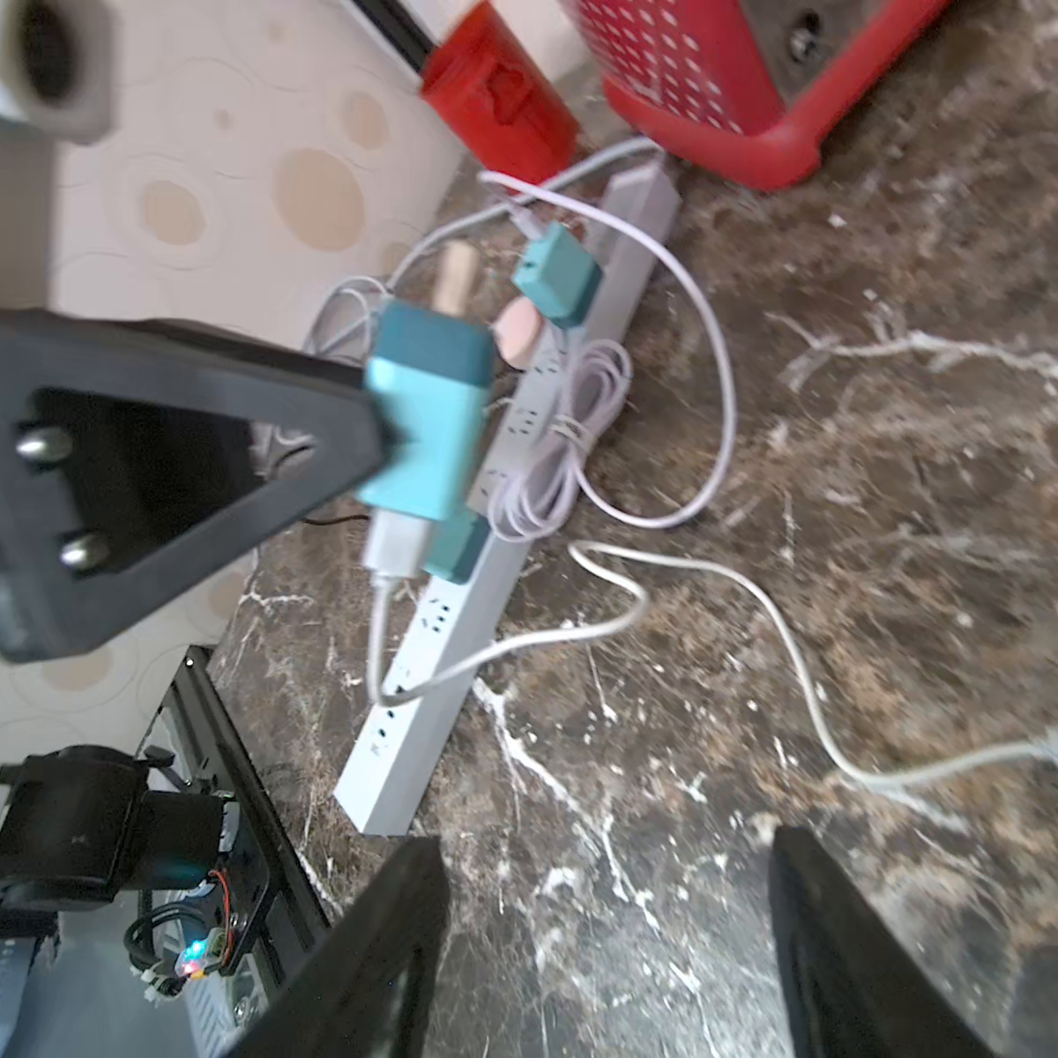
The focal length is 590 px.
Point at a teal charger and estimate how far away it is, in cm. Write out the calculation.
Position in the image: (434, 354)
Edges: (377, 402), (483, 426)
Size in pixels = √((483 − 377)² + (426 − 402)²) = 109 px
Actual size ≈ 2.4 cm
Depth = focal length × actual size / size in pixels = 590 × 2.4 / 109 = 13.0 cm
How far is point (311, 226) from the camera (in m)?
0.712
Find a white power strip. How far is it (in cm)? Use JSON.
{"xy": [381, 784], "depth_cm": 33.6}
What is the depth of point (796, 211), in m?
0.340
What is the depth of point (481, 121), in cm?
51.1
